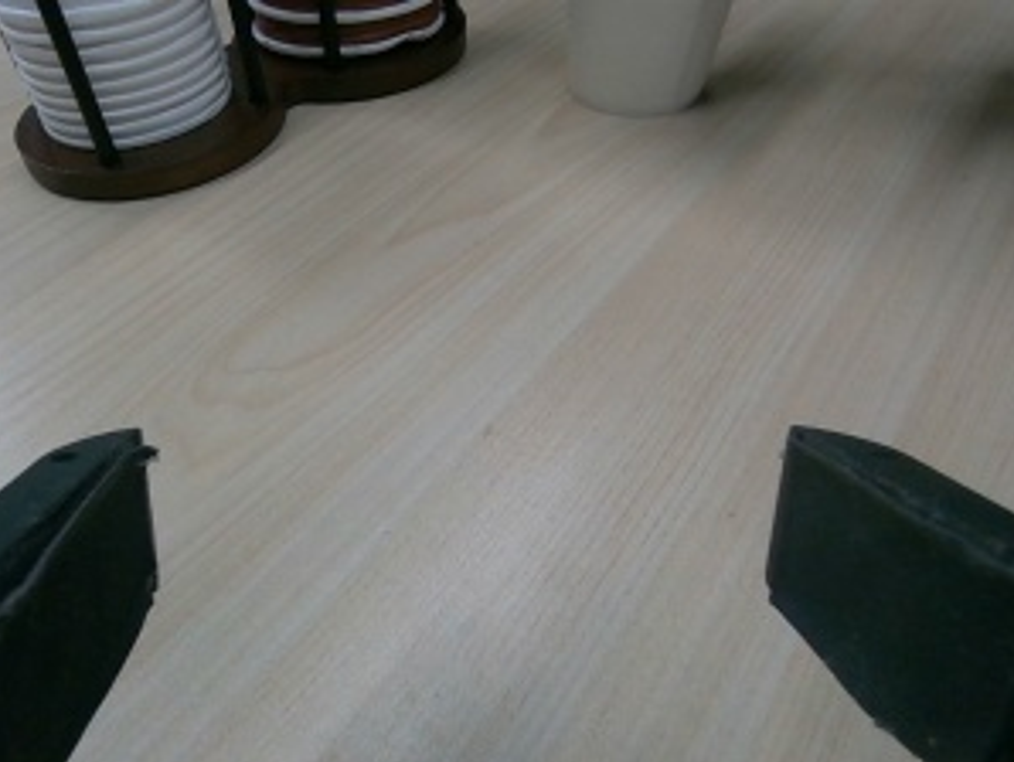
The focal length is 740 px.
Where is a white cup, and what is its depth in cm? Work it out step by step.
Location: (641, 42)
Edges: (569, 57), (712, 57)
Size in pixels = 712 - 569 = 143 px
True size ≈ 5.2 cm
Depth = focal length * true size / size in pixels = 740 * 5.2 / 143 = 26.9 cm
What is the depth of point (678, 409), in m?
0.19
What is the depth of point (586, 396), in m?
0.19
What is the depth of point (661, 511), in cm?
16.6
